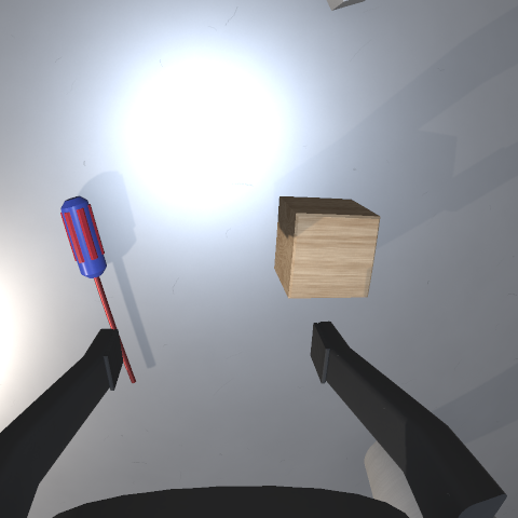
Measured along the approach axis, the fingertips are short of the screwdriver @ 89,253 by 0.04 m.
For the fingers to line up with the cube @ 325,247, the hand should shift 0.05 m right.
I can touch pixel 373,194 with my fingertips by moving 0.08 m right, 0.05 m up and 0.06 m forward.
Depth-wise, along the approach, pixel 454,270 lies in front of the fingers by 0.06 m.
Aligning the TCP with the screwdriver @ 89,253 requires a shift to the left.
